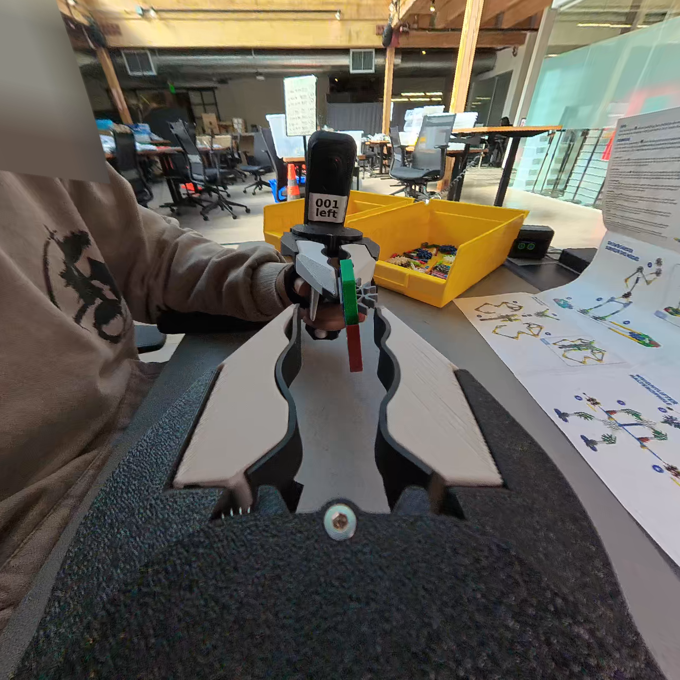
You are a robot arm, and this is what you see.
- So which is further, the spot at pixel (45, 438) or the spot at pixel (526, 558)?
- In this photo, of the spot at pixel (45, 438) and the spot at pixel (526, 558), the more distant one is the spot at pixel (45, 438).
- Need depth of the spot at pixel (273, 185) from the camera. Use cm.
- The z-distance from the camera to the spot at pixel (273, 185) is 437.8 centimeters.
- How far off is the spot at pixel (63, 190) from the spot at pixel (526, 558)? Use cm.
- Measured point to point, the spot at pixel (526, 558) and the spot at pixel (63, 190) are 42.0 centimeters apart.
